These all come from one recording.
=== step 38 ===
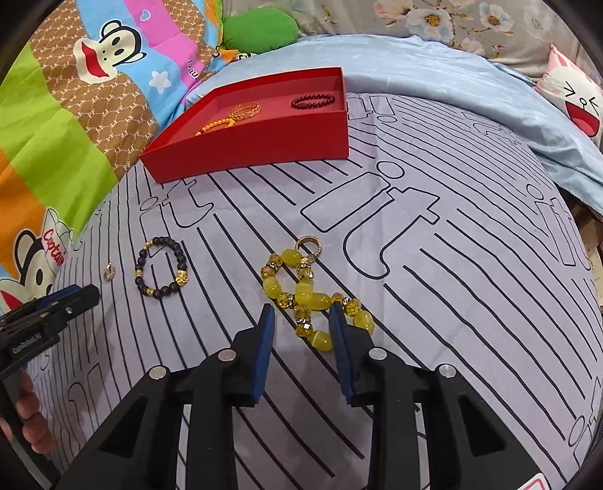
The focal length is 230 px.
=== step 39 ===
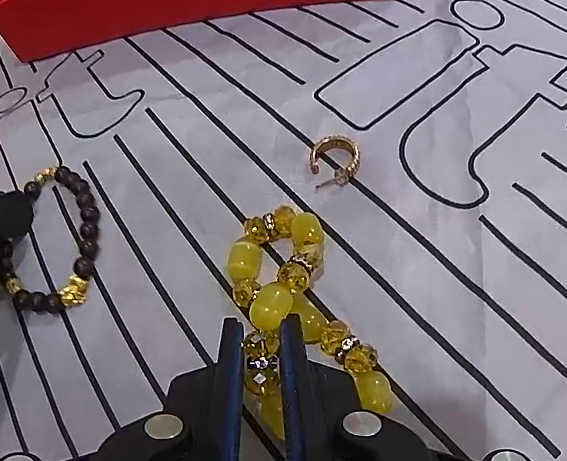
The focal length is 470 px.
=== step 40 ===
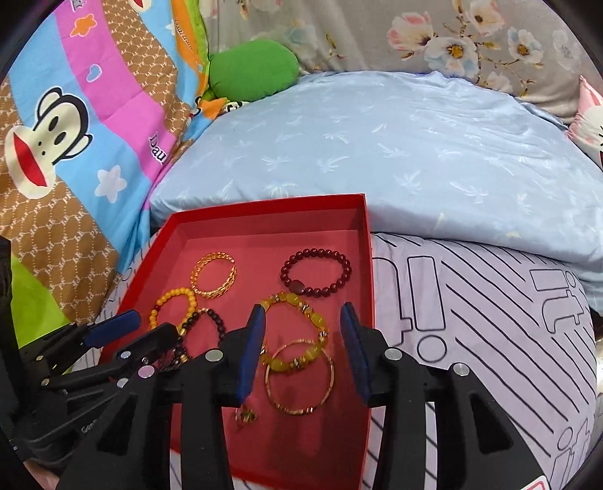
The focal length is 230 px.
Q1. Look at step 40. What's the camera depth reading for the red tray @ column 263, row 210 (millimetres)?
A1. 248 millimetres.

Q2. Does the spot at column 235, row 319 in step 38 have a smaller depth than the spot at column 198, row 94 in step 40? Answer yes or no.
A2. Yes.

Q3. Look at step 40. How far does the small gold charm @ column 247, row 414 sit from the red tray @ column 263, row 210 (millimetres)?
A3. 198 millimetres.

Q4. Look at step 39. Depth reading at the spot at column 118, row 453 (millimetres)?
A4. 67 millimetres.

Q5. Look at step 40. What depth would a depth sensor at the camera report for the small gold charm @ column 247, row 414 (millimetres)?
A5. 145 millimetres.

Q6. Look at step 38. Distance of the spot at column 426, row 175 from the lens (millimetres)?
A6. 179 millimetres.

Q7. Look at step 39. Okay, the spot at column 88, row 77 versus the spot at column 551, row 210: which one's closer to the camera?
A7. The spot at column 551, row 210.

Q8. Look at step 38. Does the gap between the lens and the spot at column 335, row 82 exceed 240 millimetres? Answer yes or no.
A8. Yes.

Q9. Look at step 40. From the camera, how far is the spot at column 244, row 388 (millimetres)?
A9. 69 millimetres.

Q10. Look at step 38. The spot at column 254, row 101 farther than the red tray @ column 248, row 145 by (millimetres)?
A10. 158 millimetres.

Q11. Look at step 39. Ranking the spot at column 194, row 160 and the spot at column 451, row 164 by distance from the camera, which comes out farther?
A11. The spot at column 194, row 160.

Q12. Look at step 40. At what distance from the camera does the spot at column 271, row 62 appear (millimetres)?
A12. 627 millimetres.

